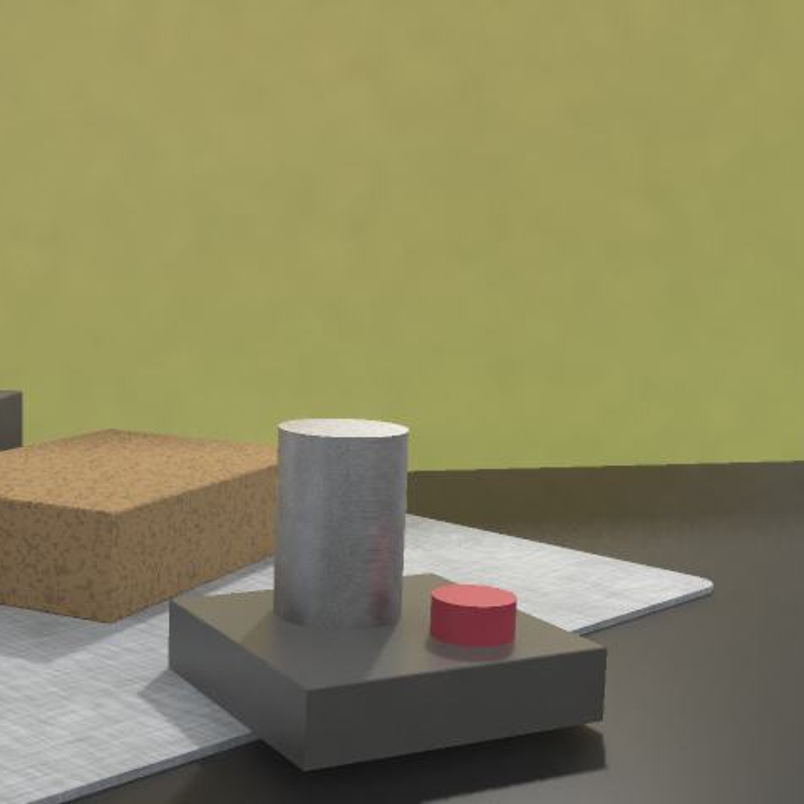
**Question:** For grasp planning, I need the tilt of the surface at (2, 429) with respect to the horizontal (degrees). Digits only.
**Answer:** 90

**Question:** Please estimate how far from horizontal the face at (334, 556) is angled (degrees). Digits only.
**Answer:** 90

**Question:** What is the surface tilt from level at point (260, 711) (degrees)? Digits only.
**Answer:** 90

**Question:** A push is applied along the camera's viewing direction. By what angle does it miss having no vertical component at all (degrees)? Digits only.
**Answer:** 7

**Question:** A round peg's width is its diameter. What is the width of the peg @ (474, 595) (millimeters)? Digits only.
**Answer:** 27

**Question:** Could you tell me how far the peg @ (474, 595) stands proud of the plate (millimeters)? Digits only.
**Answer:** 13

